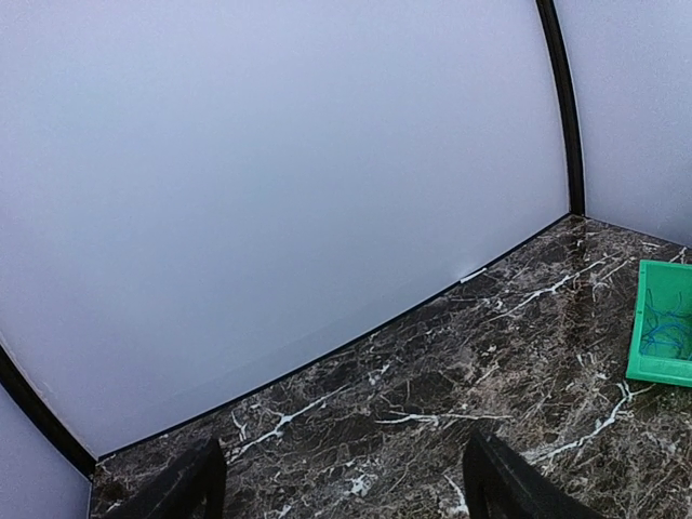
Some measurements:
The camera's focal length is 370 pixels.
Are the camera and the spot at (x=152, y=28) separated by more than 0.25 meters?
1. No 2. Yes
2. Yes
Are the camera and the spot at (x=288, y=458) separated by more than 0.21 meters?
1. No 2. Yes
2. Yes
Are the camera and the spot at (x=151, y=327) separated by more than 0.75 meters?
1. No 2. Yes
1. No
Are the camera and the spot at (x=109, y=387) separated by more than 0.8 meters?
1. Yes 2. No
2. No
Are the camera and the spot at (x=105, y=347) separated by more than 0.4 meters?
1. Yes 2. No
1. Yes
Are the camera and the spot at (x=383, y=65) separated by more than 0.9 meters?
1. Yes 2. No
2. No
